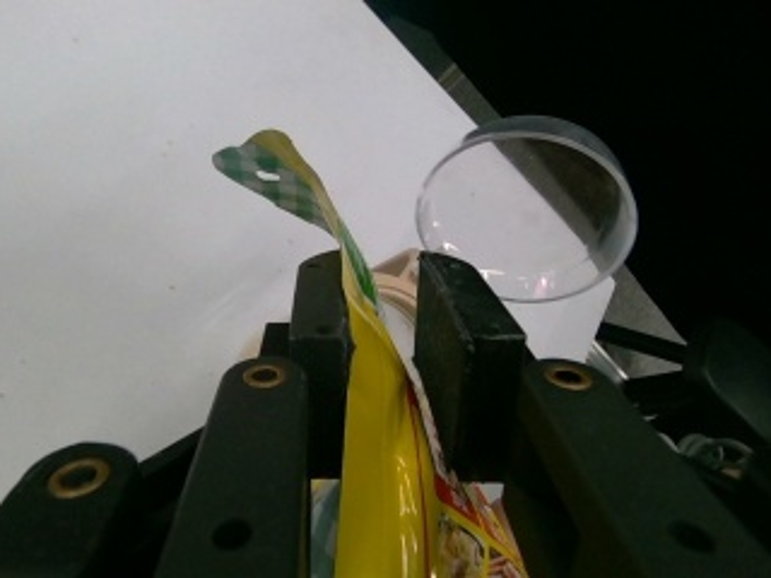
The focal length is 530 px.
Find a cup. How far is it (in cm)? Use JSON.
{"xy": [526, 210], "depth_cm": 21.0}
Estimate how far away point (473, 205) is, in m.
0.212
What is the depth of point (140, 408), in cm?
25.3
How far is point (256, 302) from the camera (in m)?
0.299
